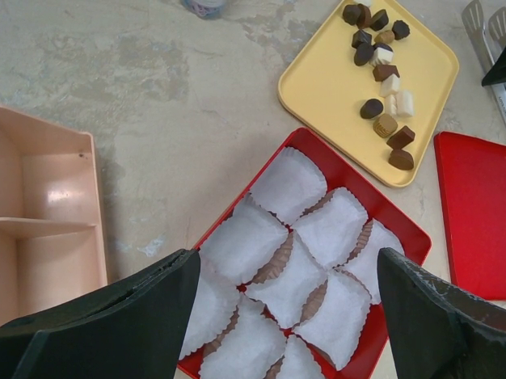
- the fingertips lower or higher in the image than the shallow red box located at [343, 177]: Lower
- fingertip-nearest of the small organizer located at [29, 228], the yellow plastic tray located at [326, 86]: The small organizer
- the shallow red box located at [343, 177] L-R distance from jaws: 5.2 centimeters right
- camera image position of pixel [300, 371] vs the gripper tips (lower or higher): Lower
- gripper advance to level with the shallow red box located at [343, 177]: 20.0 centimeters
